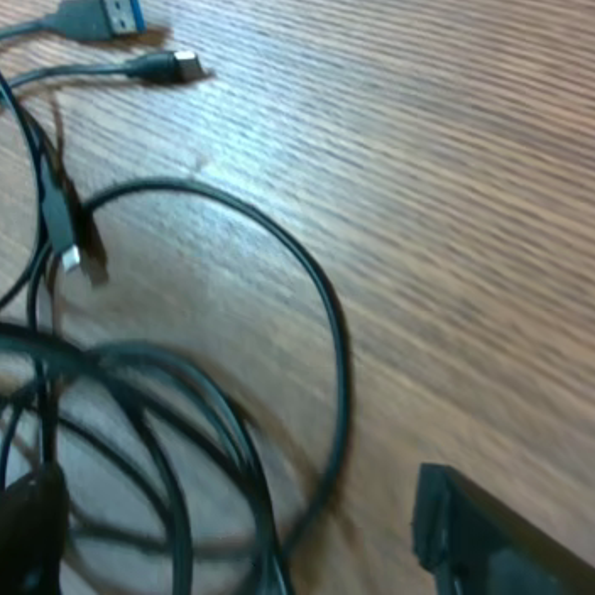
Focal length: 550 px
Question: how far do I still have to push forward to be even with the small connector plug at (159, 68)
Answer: 13.3 centimetres in the pointing direction.

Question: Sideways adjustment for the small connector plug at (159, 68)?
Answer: Estimate: 3.2 centimetres to the left.

